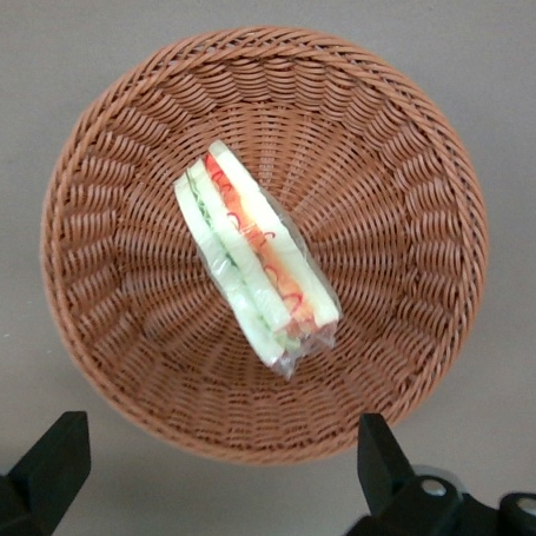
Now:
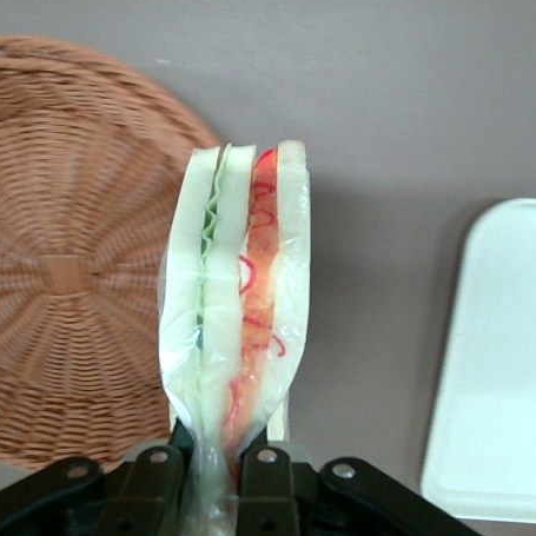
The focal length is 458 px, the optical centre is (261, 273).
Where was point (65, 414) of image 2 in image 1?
[251, 404]
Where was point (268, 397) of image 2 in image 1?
moved
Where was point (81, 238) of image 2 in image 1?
hidden
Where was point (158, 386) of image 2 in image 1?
[340, 368]
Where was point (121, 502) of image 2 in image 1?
on the gripper
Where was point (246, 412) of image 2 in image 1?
moved
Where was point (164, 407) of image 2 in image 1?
[354, 385]
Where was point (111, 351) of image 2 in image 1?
hidden
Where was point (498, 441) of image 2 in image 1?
out of view
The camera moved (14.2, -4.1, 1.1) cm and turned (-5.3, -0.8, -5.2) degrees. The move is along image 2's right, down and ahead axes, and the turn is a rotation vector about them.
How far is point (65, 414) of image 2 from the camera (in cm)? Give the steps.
In image 1: (251, 404)
Lens distortion: small
With the camera's turn undone = (251, 404) rotated by (5.3, 0.8, 5.2) degrees = (248, 358)
Shift in x = 248 - 65 = 183 px
Pixels from centre = 248 - 261 = -13 px
Depth = (focal length × move right - pixels from centre × move ahead) / shift = (458 × 14.2 - (-13) × 1.1) / 183 = (6503.6 - (-14.3)) / 183 = 6517.9 / 183 = 35.6 cm
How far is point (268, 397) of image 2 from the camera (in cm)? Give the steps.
In image 1: it moved, so can't triangulate
Depth ≈ 12.9 cm
